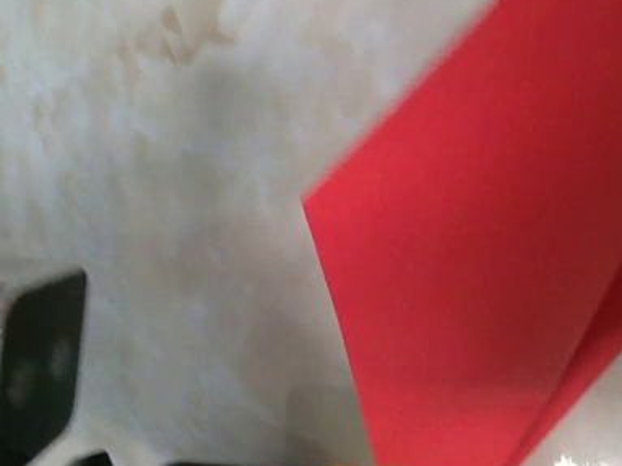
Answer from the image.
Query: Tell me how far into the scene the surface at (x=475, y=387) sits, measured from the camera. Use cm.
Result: 12.3 cm
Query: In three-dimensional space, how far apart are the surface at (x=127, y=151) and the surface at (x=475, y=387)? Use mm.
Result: 176 mm
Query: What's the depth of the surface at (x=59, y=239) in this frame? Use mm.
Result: 313 mm
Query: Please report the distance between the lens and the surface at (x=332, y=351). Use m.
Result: 0.172 m
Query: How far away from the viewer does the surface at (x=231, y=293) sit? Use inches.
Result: 8.1 in
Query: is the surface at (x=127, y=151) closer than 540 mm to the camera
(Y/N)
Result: Y
